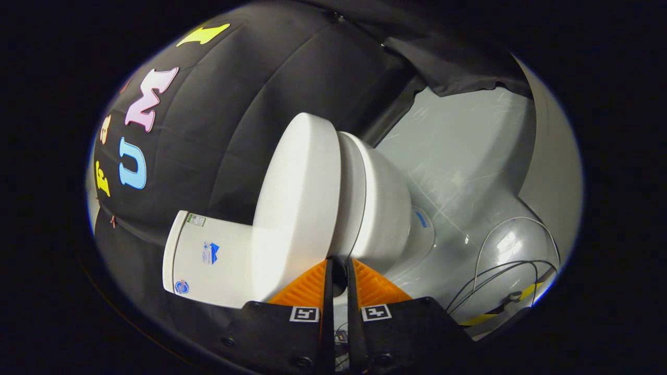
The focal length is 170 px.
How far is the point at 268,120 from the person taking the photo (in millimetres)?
560

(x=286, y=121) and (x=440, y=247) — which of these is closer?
(x=440, y=247)

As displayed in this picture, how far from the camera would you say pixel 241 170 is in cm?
64.8

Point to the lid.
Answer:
(297, 192)

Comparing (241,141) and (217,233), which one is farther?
(241,141)

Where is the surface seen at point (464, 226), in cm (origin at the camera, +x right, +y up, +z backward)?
(34.4, -9.9, -36.3)

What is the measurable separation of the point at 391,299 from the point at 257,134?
699 mm

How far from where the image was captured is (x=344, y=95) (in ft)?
1.907

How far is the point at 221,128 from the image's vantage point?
0.503 m

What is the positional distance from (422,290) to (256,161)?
31.65 inches

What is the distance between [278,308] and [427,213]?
513mm

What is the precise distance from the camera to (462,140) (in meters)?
0.430

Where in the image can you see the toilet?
[375, 208]

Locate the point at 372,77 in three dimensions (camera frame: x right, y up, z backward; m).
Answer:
(0.150, 0.571, -0.552)

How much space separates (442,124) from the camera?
510mm

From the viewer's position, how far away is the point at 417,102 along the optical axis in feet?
2.109

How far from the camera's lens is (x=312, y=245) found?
140mm

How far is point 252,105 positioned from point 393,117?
61.8cm

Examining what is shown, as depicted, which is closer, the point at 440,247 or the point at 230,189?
the point at 440,247
